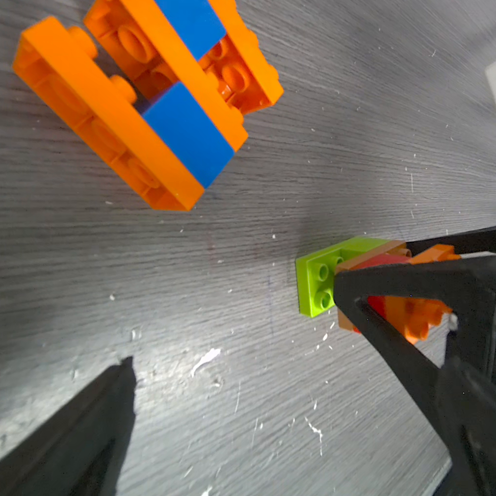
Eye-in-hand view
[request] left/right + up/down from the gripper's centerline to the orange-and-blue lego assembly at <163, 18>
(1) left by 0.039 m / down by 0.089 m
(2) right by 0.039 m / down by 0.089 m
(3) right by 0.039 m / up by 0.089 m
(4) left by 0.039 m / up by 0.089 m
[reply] 4
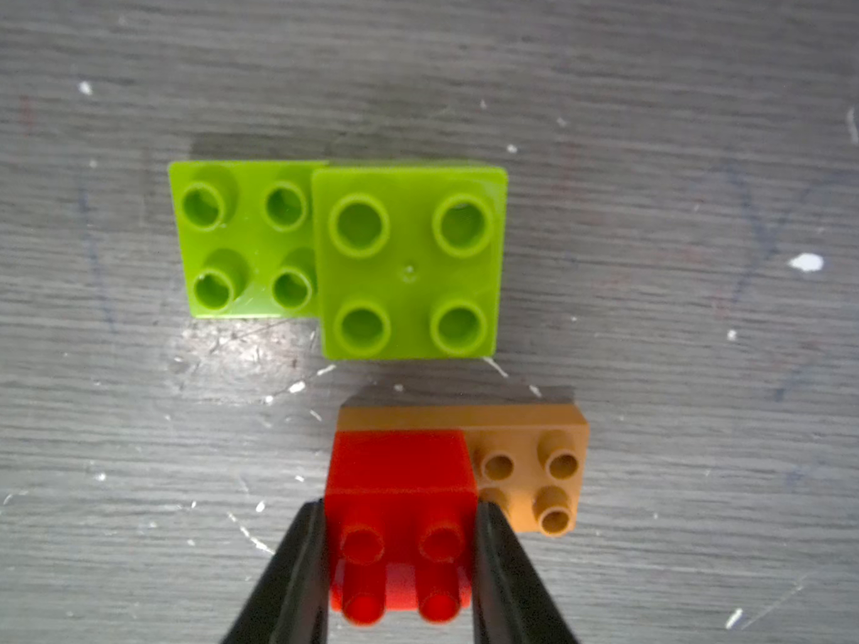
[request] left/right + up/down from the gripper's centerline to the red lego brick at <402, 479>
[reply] left by 0.003 m / up by 0.017 m
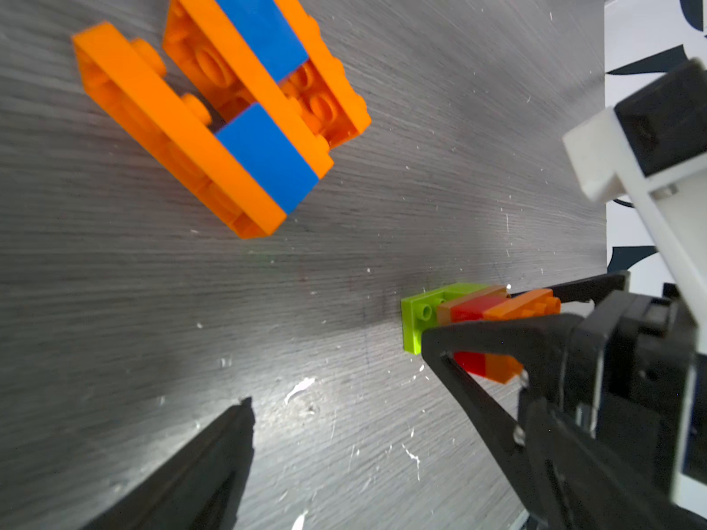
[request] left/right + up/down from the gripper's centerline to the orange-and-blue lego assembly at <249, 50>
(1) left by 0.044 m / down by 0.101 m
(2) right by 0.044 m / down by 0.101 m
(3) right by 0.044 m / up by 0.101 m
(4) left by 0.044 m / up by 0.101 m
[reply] 4
